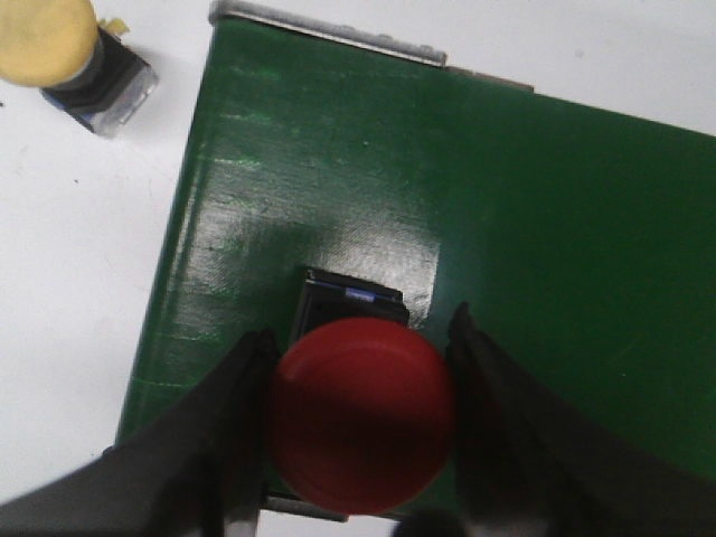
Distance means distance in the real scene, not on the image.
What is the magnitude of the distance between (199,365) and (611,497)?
14.2cm

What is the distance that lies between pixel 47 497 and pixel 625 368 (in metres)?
0.18

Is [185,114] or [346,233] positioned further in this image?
[185,114]

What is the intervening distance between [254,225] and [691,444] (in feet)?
0.56

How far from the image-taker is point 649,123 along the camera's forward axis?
0.642 ft

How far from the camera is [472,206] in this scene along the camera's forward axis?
0.19m

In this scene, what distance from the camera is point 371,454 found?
108 millimetres

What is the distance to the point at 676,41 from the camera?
0.895 feet

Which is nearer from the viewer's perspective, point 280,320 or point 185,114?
point 280,320

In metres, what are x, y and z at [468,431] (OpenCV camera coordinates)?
(0.022, 0.037, 0.109)

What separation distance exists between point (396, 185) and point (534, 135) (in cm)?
5.2

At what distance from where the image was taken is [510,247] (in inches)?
7.52

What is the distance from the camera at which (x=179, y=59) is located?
0.810 feet

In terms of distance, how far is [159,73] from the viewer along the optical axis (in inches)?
9.69

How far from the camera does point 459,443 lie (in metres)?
0.12

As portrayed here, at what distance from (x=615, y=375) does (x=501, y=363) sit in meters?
0.11

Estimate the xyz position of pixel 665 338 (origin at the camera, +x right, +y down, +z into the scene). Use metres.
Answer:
(0.108, 0.033, 0.196)

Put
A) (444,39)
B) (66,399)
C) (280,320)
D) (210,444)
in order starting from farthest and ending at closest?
(444,39) → (66,399) → (280,320) → (210,444)

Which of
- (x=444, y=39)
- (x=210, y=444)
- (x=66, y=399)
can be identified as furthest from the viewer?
(x=444, y=39)

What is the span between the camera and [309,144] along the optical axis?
0.18m

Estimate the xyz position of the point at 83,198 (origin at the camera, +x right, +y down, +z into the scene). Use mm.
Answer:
(-120, -20, 241)

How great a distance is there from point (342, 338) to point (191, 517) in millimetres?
48
